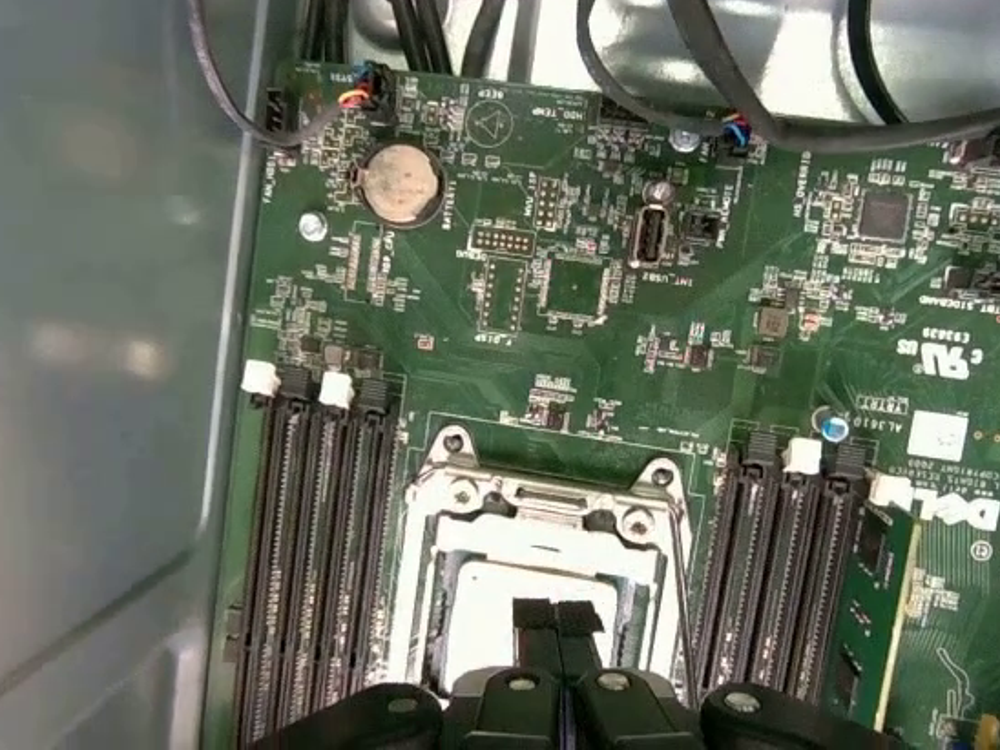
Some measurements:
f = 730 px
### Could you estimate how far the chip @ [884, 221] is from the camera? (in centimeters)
18.0 cm.

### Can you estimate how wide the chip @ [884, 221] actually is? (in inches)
My estimate is 0.4 in.

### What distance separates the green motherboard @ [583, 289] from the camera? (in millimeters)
It's roughly 190 mm from the lens.

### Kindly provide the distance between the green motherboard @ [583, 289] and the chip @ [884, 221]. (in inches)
Around 3.0 in, point to point.

